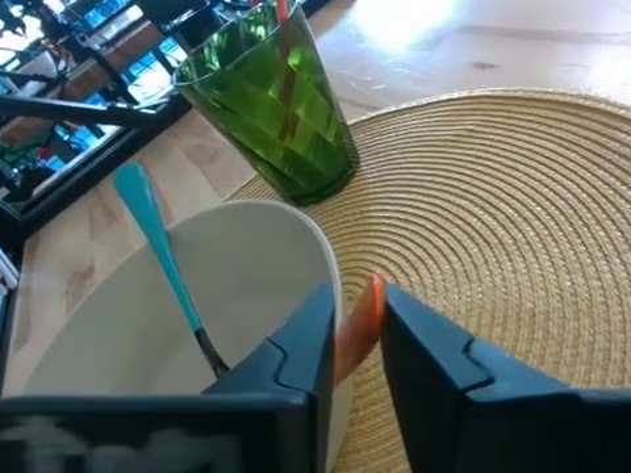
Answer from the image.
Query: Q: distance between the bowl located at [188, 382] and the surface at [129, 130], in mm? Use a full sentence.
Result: Between the bowl located at [188, 382] and the surface at [129, 130], the distance is 445 millimetres.
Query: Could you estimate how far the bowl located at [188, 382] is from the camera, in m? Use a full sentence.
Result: Along the camera's viewing axis, the bowl located at [188, 382] is 0.244 metres out.
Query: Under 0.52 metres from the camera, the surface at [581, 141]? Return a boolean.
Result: true
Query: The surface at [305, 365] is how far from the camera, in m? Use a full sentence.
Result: In camera coordinates, the surface at [305, 365] has a depth of 0.066 metres.
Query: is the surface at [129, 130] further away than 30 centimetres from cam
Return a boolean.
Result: true
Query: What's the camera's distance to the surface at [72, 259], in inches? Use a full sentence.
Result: The camera is separated from the surface at [72, 259] by 17.4 inches.
